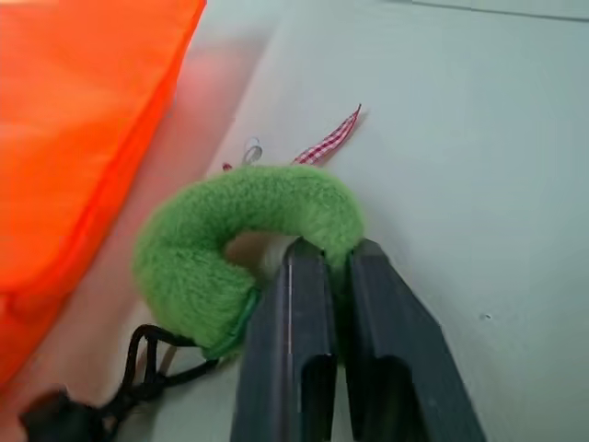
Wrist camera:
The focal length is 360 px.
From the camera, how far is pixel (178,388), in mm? Around 94 mm.
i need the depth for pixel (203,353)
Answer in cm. 8.5 cm, roughly.
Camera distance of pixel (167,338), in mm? Roughly 96 mm from the viewpoint.
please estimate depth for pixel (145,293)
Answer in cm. About 8.4 cm from the camera.
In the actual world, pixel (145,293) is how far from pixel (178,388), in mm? Around 29 mm.
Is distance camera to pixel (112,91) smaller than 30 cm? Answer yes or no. yes
